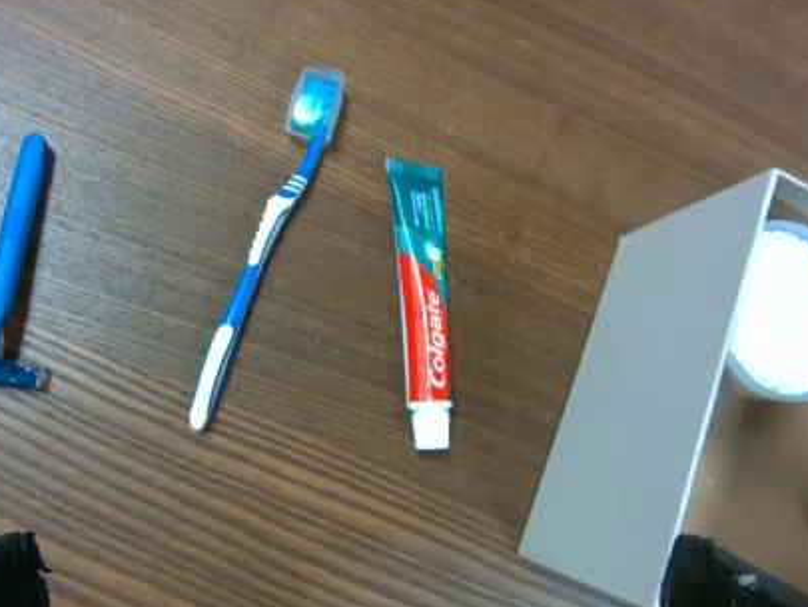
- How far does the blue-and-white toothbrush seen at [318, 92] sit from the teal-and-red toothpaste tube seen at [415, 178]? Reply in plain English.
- The distance from the teal-and-red toothpaste tube seen at [415, 178] to the blue-and-white toothbrush seen at [318, 92] is 6 cm.
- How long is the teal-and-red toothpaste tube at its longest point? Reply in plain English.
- The object referred to as the teal-and-red toothpaste tube is roughly 14 cm long.
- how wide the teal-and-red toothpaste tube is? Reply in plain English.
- From the image, the width of the teal-and-red toothpaste tube is estimated at 2 cm.
